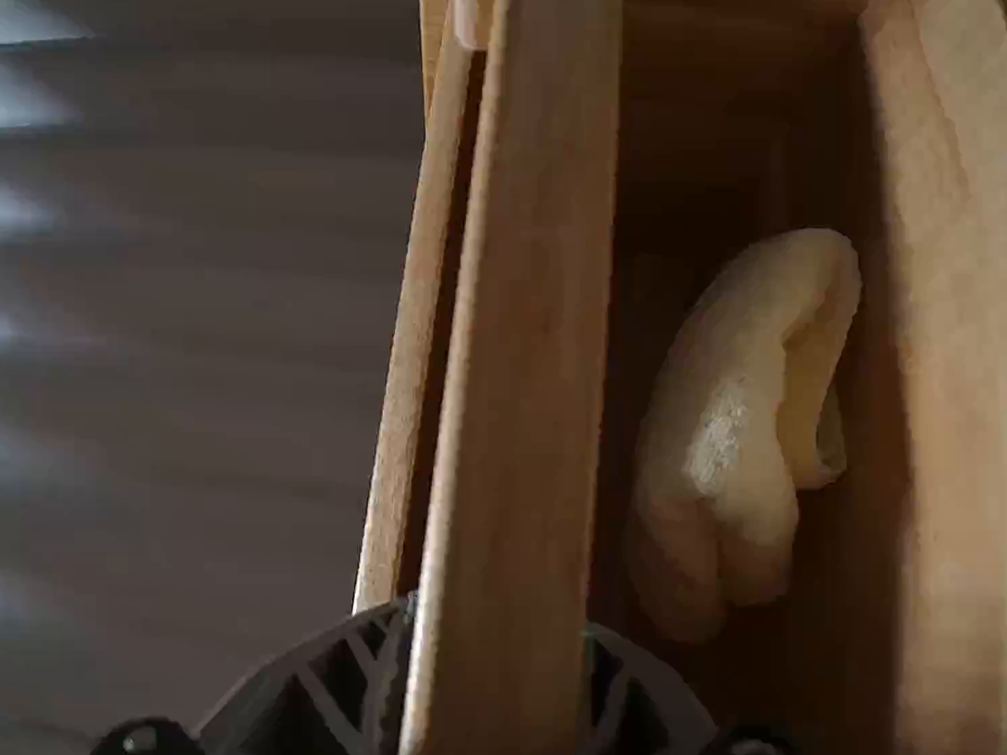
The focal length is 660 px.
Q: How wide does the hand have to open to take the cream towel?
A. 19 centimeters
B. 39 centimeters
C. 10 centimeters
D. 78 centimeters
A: C. 10 centimeters
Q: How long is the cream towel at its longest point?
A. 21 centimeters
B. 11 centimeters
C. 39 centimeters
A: A. 21 centimeters
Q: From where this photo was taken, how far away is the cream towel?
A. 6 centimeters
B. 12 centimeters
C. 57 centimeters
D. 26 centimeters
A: D. 26 centimeters
